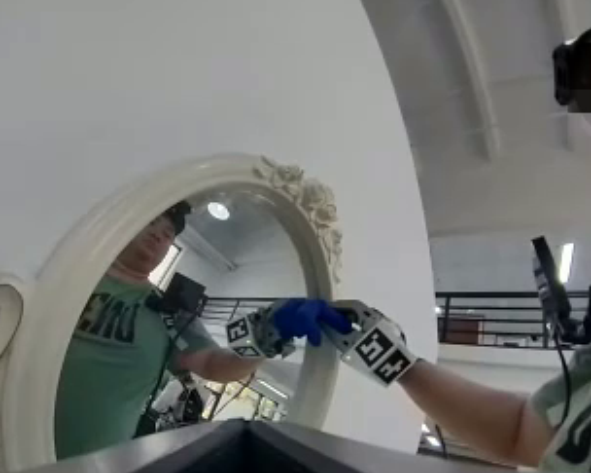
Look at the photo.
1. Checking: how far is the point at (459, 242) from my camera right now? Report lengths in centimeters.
557.2
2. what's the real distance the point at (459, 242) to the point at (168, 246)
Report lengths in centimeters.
622.3
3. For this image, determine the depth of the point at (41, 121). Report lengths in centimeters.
23.8
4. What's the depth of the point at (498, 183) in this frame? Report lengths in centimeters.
485.2
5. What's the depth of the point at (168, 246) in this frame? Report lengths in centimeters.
36.2
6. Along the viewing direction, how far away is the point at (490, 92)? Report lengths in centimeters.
426.9
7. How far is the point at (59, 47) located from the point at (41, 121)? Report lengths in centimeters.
10.5
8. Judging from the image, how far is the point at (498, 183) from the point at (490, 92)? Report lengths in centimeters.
154.2
